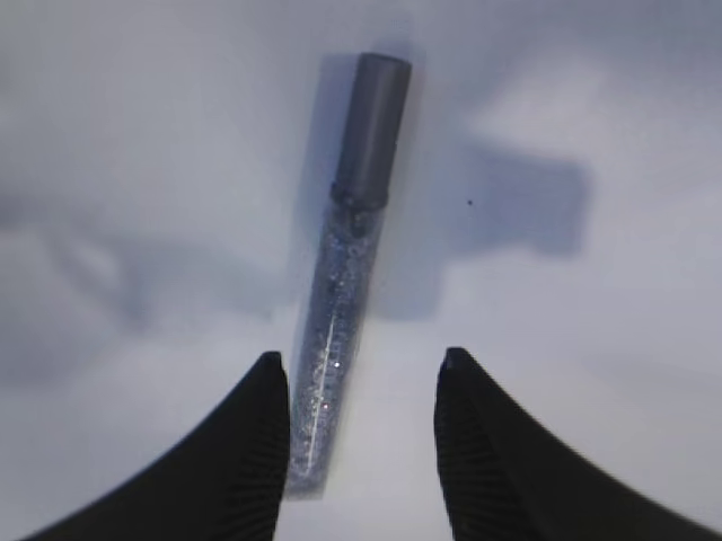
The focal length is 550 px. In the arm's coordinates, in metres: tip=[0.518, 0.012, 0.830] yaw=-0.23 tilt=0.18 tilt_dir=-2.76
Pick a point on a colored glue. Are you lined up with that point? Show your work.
Colored glue: pixel (344, 299)
Spot straight below the gripper: (372, 286)
Error right in the image: about -0.007 m
Error up in the image: about -0.004 m
Image right, in the arm's axes = (cos(yaw), sin(yaw)) = (cos(-0.23), sin(-0.23)) = (0.974, -0.228)
Image up, in the arm's axes = (-sin(yaw), cos(yaw)) = (0.228, 0.974)
Move = error right * image right + error up * image up = -0.007 * (0.974, -0.228) + (-0.004) * (0.228, 0.974) = (-0.008, -0.002) m
Goal = tip + move = (0.518, 0.012) + (-0.008, -0.002) = (0.510, 0.010) m
Length of the move = sqrt((-0.008)^2 + (-0.002)^2) = 0.008 m
Lined up (within 0.02 m)? 0.008 < 0.02, so yes
